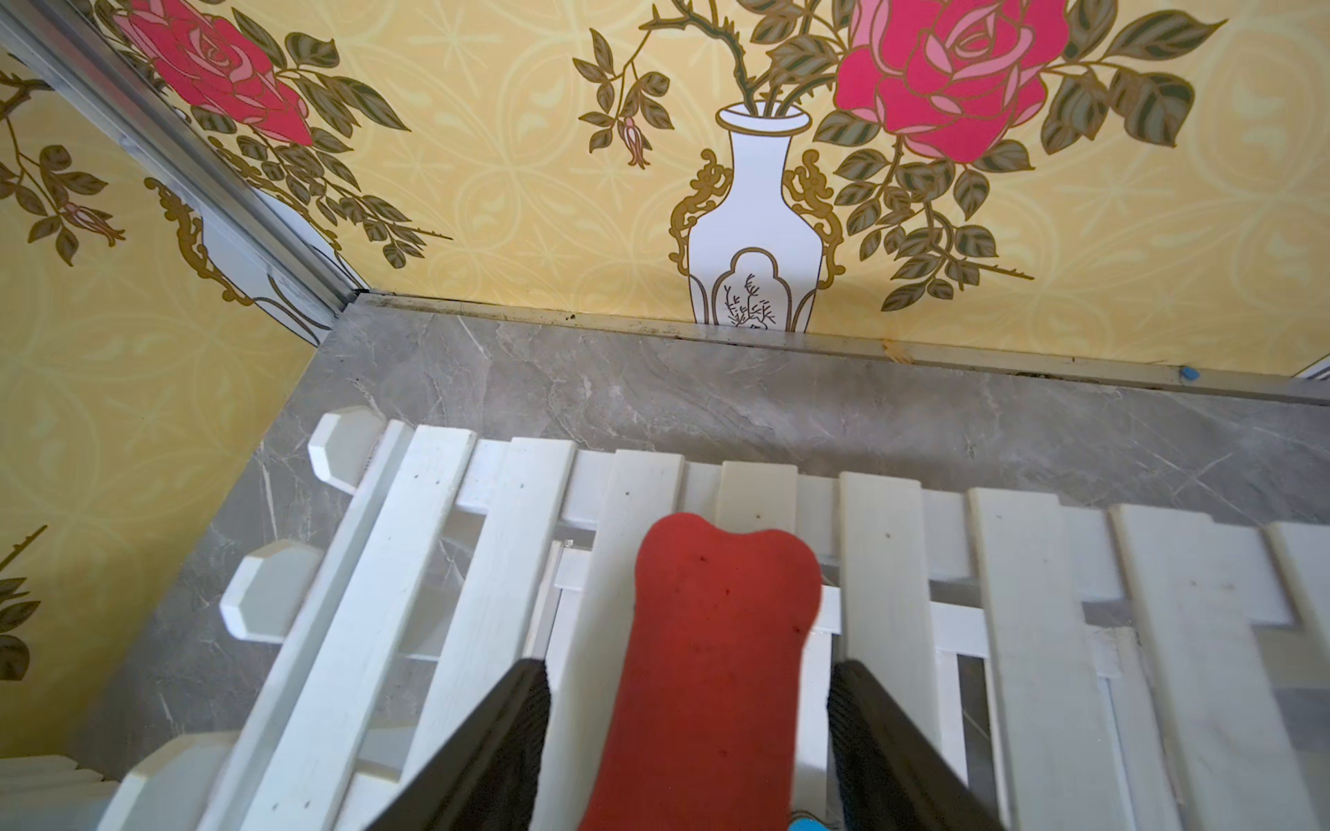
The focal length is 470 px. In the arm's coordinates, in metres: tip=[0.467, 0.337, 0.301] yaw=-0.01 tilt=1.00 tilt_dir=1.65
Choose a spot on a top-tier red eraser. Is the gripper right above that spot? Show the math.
Top-tier red eraser: at (726, 597)
Spot straight below the gripper: (681, 685)
Offset right in the image ≈ 0.010 m
Offset up in the image ≈ 0.013 m
Image right, in the arm's axes = (cos(yaw), sin(yaw)) = (cos(-0.01), sin(-0.01)) = (1.000, -0.010)
Image up, in the arm's axes = (-sin(yaw), cos(yaw)) = (0.010, 1.000)
Move = offset right × image right + offset up × image up = 0.010 × (1.000, -0.010) + 0.013 × (0.010, 1.000) = (0.010, 0.013) m
Target = tip + move = (0.467, 0.337) + (0.010, 0.013) = (0.477, 0.350) m
Distance to move = √(0.010² + 0.013²) = 0.016 m
Lined up (within 0.02 m)? 0.016 < 0.02, so yes
